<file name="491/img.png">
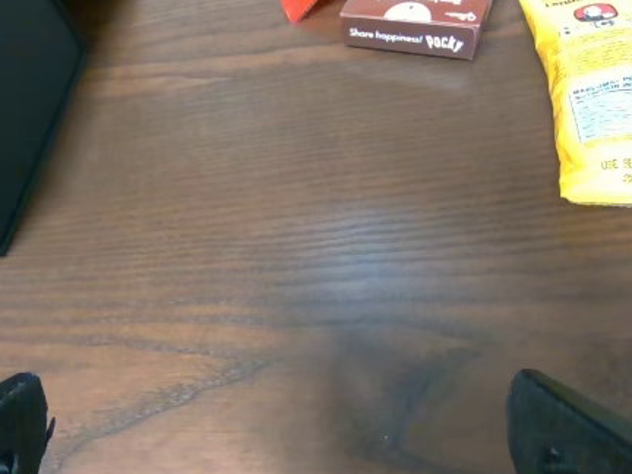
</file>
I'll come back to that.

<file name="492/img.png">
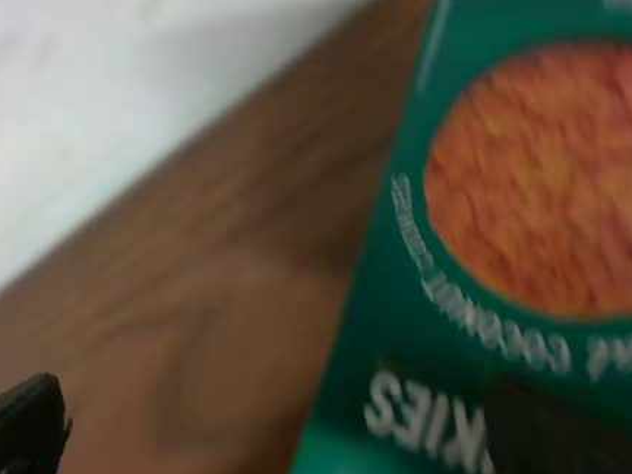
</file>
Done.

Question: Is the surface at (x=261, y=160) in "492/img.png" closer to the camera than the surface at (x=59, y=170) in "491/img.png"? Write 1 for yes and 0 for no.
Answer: 1

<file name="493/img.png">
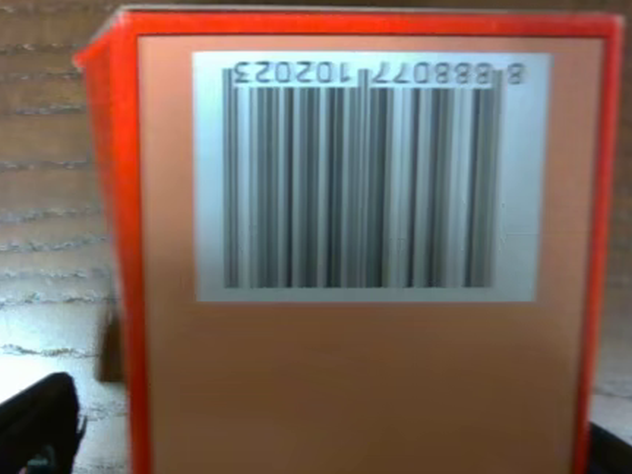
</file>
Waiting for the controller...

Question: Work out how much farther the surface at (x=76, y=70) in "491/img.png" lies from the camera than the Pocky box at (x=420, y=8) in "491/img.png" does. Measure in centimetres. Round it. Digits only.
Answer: 6

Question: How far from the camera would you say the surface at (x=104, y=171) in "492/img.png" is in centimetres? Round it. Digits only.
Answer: 19

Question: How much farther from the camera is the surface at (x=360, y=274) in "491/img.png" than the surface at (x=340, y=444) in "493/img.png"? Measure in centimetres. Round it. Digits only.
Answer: 15

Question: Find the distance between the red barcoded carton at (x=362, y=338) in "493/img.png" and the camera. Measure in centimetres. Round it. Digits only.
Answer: 6

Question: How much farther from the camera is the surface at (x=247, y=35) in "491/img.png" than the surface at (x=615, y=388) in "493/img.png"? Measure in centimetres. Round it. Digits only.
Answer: 20

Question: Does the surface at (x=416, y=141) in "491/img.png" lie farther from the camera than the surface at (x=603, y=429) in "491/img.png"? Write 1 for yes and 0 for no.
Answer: 1

